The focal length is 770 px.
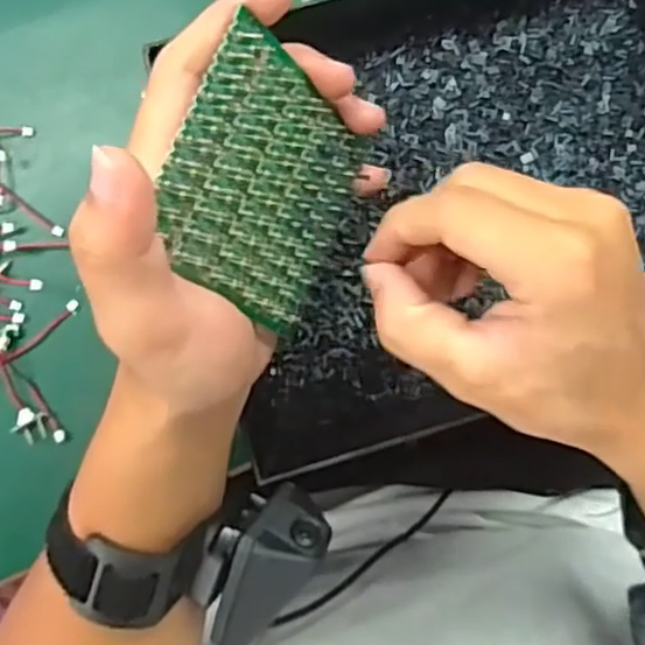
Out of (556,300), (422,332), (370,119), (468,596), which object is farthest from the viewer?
(468,596)

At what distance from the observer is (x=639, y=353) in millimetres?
237

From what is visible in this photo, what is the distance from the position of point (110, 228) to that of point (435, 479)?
44.6 centimetres

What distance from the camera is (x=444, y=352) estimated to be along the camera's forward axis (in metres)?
0.25

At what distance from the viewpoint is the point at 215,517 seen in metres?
0.31

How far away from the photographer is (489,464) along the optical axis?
1.951 ft

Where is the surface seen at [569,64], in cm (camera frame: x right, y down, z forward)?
(12.0, -12.4, 34.8)

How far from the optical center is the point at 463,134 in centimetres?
35.2

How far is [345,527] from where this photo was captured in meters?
0.56

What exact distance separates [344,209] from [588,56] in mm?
156

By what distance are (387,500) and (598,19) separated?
0.37m

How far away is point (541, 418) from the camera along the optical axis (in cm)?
24.7

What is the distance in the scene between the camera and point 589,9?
34.4cm

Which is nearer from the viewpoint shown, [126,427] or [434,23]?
[126,427]

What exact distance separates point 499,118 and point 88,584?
255 millimetres

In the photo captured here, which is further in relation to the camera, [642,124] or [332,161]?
[642,124]

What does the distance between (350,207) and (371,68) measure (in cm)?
9.6

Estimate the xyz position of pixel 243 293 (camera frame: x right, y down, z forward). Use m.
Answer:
(-0.025, -0.011, 0.262)

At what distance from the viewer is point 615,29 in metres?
0.34

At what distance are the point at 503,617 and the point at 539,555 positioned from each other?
87 millimetres

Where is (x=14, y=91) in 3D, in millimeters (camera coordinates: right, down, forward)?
(-155, -119, 395)

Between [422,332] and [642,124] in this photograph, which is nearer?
[422,332]

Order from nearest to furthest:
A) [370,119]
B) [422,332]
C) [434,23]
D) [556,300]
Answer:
1. [556,300]
2. [422,332]
3. [370,119]
4. [434,23]
